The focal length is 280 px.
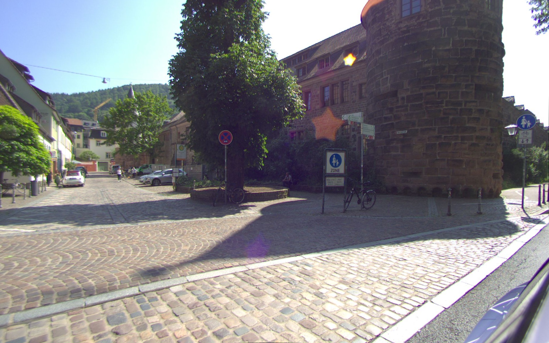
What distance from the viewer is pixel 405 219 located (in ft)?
27.3

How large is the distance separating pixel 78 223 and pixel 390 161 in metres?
15.0

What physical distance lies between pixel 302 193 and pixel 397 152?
6.01 meters

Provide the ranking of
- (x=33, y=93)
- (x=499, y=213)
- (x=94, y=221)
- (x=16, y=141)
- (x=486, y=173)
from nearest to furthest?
(x=94, y=221) → (x=499, y=213) → (x=486, y=173) → (x=16, y=141) → (x=33, y=93)

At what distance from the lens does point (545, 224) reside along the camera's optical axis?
8220 millimetres

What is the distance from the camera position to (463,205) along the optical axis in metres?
11.5

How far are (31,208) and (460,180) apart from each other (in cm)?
1922

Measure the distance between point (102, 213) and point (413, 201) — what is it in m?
12.7

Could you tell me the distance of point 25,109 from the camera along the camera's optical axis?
2788cm

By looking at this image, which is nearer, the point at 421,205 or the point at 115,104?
the point at 421,205

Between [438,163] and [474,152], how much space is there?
1745mm

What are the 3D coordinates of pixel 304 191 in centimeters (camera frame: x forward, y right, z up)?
(1805, 214, -142)

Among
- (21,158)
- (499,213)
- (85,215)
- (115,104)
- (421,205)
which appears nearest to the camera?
(85,215)

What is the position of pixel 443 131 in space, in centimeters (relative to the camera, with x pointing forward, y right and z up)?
(1472, 894, 182)

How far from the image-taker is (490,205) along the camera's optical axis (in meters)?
11.7

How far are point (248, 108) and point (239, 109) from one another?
32.7 inches

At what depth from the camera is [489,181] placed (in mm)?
14572

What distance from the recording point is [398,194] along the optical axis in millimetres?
15678

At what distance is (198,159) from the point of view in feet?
50.1

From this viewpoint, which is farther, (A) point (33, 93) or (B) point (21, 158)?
(A) point (33, 93)

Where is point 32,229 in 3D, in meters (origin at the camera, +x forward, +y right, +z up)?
(6.23, -5.23, -1.31)

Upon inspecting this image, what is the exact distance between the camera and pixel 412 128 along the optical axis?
50.4 ft

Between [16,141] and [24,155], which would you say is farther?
[16,141]
